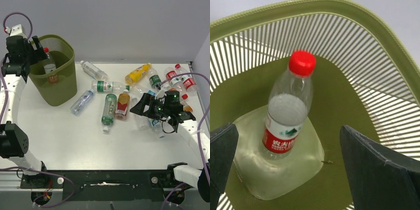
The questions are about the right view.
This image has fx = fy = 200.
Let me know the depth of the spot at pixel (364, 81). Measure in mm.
Maybe 292mm.
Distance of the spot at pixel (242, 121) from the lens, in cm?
Estimated at 43.1cm.
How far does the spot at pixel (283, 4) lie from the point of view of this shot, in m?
About 0.198m.
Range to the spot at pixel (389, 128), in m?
It's 0.279m away.
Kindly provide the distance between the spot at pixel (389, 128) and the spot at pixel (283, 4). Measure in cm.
I'd say 20.6cm.
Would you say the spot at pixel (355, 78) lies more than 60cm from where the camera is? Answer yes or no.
no
